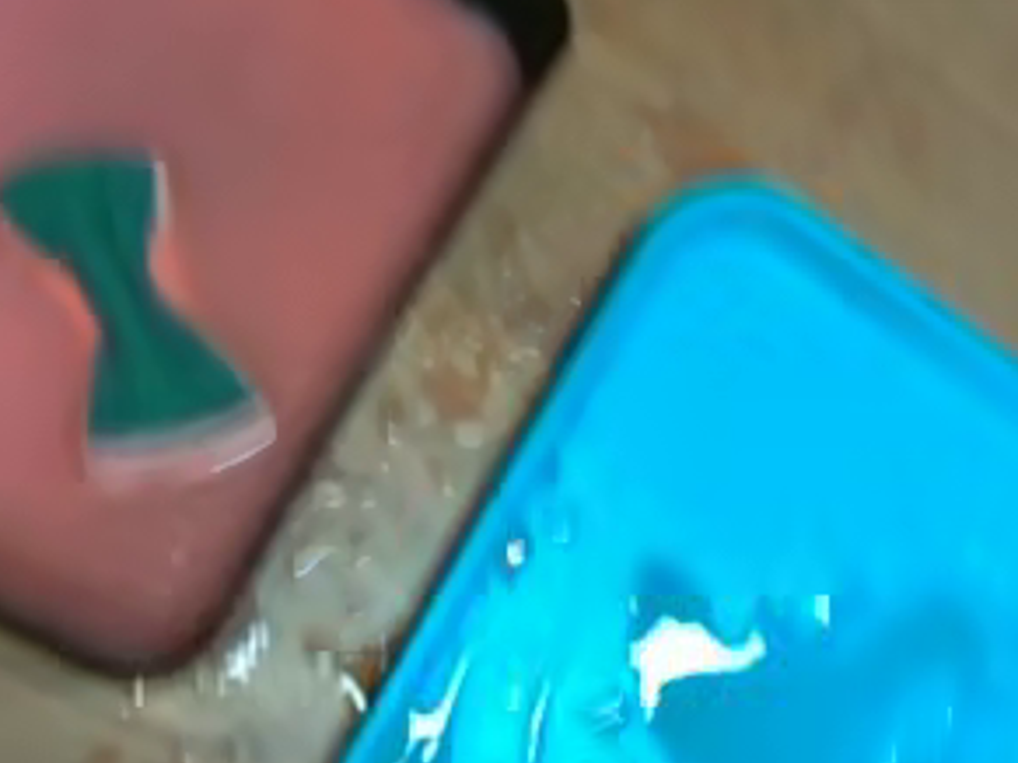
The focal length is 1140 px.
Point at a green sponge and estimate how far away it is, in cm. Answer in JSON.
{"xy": [131, 337], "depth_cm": 34.4}
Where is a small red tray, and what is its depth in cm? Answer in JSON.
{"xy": [323, 82], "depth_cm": 37.9}
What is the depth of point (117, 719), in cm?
34.4
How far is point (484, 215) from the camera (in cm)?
40.3
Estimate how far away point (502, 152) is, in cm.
40.2
